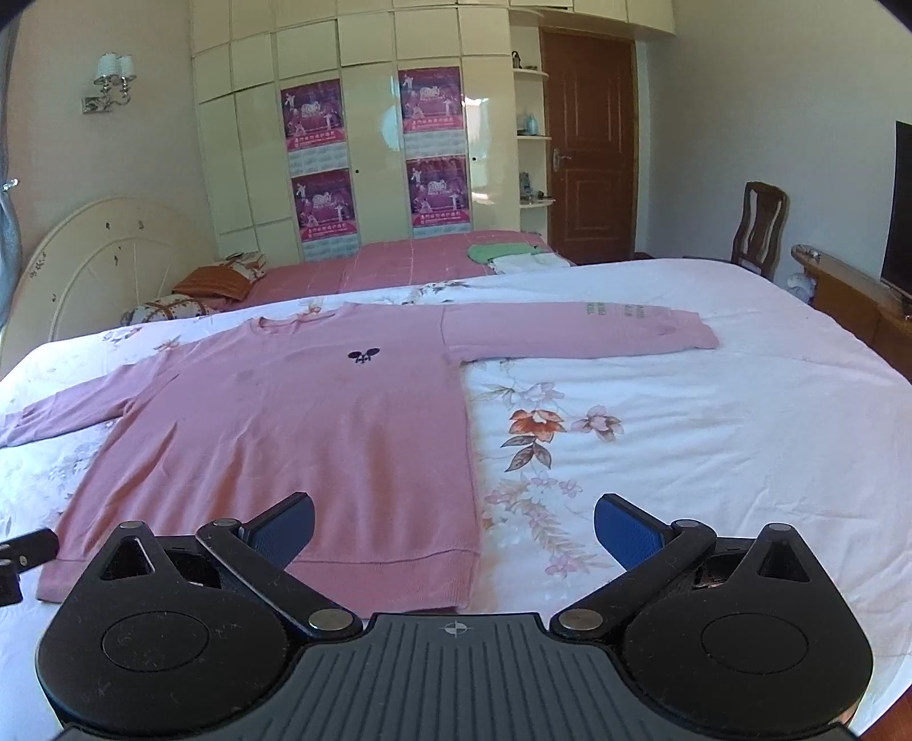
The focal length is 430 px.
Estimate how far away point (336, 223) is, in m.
2.530
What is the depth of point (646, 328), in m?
0.533
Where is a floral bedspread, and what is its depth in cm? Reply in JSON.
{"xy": [786, 423], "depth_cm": 35.5}
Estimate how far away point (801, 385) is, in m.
0.410
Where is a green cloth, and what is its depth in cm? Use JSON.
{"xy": [479, 253], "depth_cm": 179.3}
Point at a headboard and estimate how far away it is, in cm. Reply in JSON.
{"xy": [118, 253], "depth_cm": 131.4}
